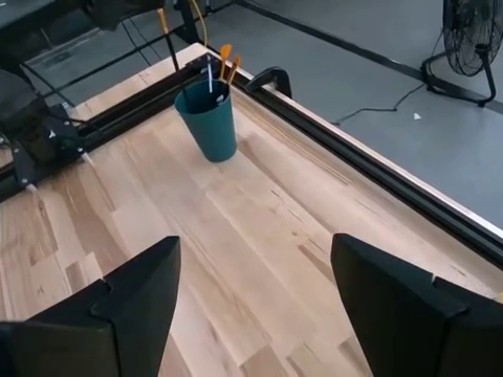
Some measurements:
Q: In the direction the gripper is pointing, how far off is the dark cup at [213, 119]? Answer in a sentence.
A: The along-axis distance from the fingertips to the dark cup at [213, 119] works out to 14.7 inches.
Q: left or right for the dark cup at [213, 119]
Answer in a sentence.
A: Relative to the gripper, the dark cup at [213, 119] is on the left.
